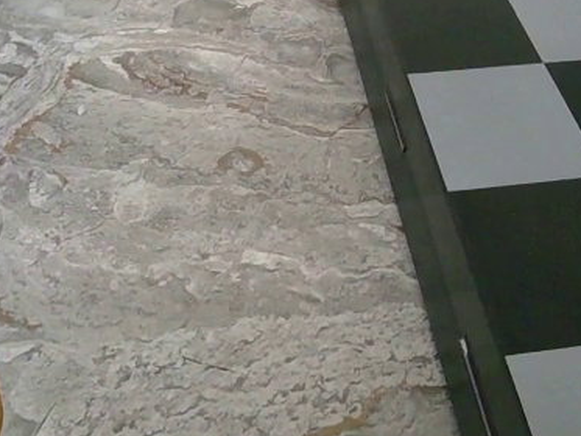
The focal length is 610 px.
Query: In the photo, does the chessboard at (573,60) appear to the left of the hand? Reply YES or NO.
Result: NO.
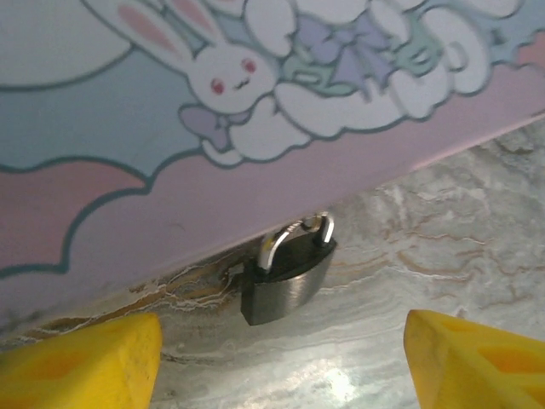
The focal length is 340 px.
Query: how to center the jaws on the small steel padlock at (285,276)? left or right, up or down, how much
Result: Right: 0.001 m; up: 0.009 m.
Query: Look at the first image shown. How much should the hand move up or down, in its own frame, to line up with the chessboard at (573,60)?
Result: Up: 0.022 m.
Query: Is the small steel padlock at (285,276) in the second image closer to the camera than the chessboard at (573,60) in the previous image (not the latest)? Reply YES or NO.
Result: YES.
